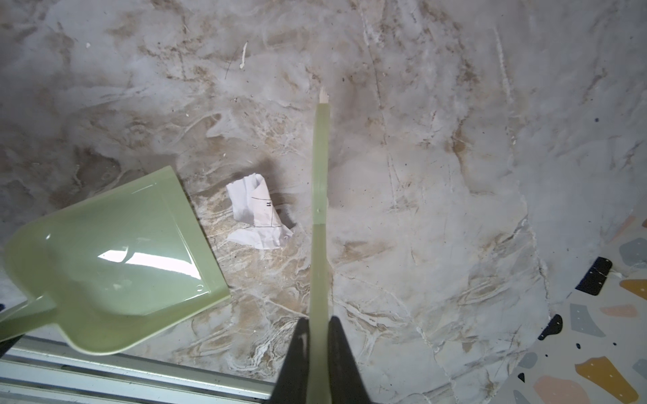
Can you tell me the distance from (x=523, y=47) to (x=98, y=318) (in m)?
0.45

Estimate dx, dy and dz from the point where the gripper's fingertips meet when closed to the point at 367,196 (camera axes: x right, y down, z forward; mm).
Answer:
(51, -54, 137)

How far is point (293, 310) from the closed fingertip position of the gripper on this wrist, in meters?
0.18

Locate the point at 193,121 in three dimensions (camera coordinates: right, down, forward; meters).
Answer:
(-0.105, -0.062, 0.191)

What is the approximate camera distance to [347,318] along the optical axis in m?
0.27

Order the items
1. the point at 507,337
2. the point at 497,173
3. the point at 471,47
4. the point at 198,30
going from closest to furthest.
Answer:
1. the point at 198,30
2. the point at 471,47
3. the point at 497,173
4. the point at 507,337

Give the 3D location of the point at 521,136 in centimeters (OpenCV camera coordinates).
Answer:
(21.3, -6.2, 23.7)

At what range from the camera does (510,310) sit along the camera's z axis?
30.7 centimetres

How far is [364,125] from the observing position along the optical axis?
211 millimetres

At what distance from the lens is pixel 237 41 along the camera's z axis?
0.18 metres

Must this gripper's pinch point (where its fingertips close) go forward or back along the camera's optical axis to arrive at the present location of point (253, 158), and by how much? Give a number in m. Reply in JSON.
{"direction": "forward", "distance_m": 0.111}

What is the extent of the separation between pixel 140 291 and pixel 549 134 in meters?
0.44

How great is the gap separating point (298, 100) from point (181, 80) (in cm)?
9.4

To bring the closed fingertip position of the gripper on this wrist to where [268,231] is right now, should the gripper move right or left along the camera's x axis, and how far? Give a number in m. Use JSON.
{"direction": "left", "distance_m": 0.048}

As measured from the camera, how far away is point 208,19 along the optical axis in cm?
17.3

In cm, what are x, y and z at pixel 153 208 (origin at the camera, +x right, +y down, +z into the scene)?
(-14.5, 0.7, 20.0)

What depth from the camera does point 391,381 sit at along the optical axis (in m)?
0.31

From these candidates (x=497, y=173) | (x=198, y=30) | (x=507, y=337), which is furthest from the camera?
(x=507, y=337)

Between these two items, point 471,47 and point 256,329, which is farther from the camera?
point 256,329

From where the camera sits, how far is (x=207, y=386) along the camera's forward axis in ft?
0.89

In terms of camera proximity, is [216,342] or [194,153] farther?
[216,342]

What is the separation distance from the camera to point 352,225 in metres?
0.24

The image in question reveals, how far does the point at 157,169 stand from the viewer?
0.647ft

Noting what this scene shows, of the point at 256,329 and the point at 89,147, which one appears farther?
the point at 256,329

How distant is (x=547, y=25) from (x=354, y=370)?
0.32 m

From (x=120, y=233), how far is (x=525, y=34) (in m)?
0.40

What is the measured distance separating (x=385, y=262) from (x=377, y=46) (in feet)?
0.66
